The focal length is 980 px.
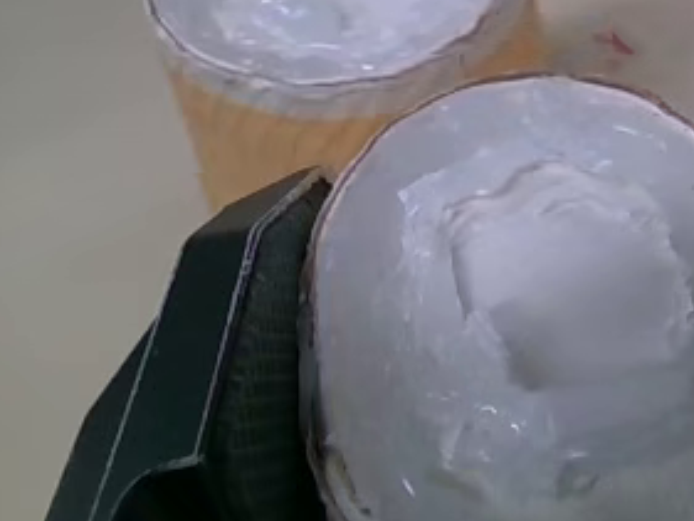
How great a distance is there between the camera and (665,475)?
0.07 m

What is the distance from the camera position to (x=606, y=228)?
0.267 ft

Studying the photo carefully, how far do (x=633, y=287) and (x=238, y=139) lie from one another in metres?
0.07

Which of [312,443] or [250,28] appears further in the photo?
[250,28]

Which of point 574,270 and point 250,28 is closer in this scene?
point 574,270

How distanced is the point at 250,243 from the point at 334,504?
23 mm

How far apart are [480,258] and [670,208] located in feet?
0.06

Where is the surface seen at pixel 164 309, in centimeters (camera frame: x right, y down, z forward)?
(-1.4, 0.4, 8.0)

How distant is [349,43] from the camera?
12.2 centimetres

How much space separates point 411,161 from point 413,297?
15 mm

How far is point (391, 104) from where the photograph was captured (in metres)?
0.12

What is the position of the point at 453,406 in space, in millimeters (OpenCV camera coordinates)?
(8, 11, 77)

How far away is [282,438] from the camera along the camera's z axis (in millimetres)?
77

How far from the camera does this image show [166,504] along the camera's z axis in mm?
67

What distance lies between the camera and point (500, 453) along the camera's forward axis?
0.243 feet

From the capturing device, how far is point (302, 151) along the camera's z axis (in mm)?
129

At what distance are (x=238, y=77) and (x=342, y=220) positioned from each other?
42mm

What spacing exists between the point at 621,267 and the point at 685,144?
15mm

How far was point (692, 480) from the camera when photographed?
0.07 m

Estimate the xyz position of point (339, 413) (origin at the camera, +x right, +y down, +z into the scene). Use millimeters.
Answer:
(0, 12, 80)
